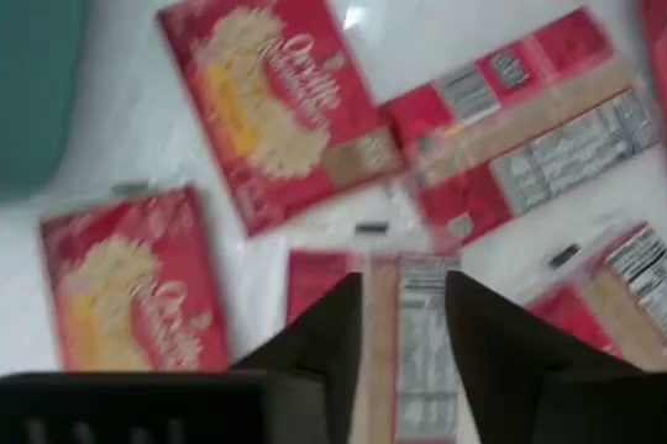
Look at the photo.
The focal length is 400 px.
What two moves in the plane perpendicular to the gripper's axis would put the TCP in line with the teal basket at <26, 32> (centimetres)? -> left 18.8 cm / up 7.9 cm
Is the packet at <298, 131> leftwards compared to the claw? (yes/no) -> yes
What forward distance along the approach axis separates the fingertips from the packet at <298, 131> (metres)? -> around 0.151 m
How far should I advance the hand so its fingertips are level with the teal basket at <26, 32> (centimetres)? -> around 12.9 cm
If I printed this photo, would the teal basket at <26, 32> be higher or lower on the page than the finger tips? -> higher
